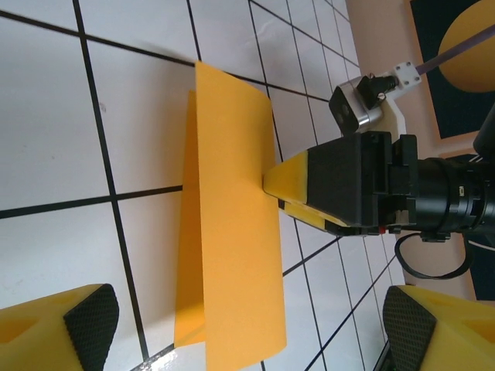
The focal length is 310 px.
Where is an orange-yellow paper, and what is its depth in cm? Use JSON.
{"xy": [229, 307], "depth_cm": 18.0}
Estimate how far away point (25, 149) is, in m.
0.150
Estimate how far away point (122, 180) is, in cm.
18.7
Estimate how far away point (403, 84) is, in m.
0.231
